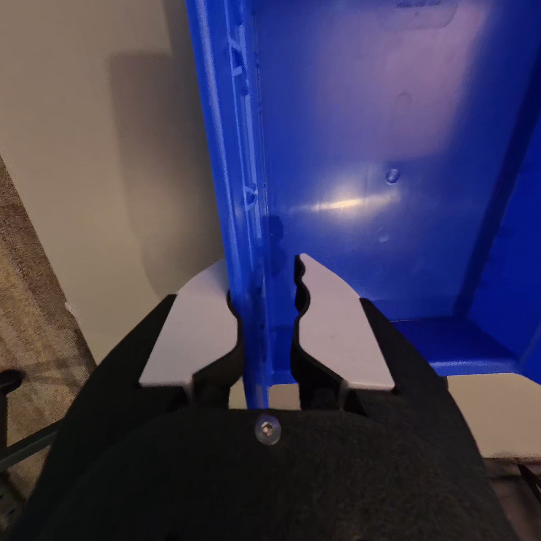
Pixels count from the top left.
How far away does the surface at (108, 122) sit from the point where this was shot?
(A) 14.8 centimetres (B) 49.4 centimetres (C) 27.1 centimetres

A

farther from camera: the surface at (123, 74) than the surface at (360, 354)?
(A) Yes (B) No

A

Camera-to-surface at (156, 159) range?
(A) 15.8 centimetres (B) 5.2 centimetres (C) 9.0 centimetres (D) 3.0 centimetres

A

Estimate how far from the lens the surface at (173, 58) is.
(A) 13.6 centimetres (B) 6.6 centimetres (C) 28.0 centimetres (D) 58.0 centimetres

A

At what distance from the camera does the surface at (266, 211) appear?
(A) 5.2 centimetres (B) 16.9 centimetres (C) 9.4 centimetres

B

What depth would a depth sensor at the camera report for the surface at (7, 162)?
(A) 15.8 centimetres (B) 10.0 centimetres (C) 6.4 centimetres (D) 24.8 centimetres

A

How far is the surface at (360, 354) away from the surface at (156, 159)?
(A) 36.9 centimetres (B) 8.1 centimetres (C) 17.3 centimetres

C

What's the straight distance from the surface at (123, 74) over to the surface at (108, 122)?
(A) 5.2 centimetres (B) 9.1 centimetres (C) 3.0 centimetres (D) 1.7 centimetres

C

